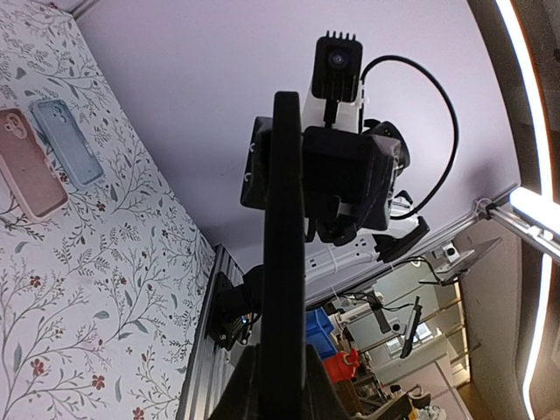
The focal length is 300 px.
- The slab at column 70, row 147 vs the pink case at column 31, row 175: is the first one farther from the camera?
= yes
- How far back from the lens is the spot at pixel column 128, row 271? Measure in inches.
= 15.1
- Give the 3D distance separating the spot at pixel column 416, row 235 and the slab at column 70, row 147. Measure in inches.
= 23.3
- Please report the distance between the lens and the spot at pixel column 76, row 323. Measure in inches.
= 10.0
- please estimate depth for the spot at pixel column 416, row 235
Measure in inches.
= 19.7
- Distance of the spot at pixel column 219, row 345 from the lens? Measure in inches.
= 19.8
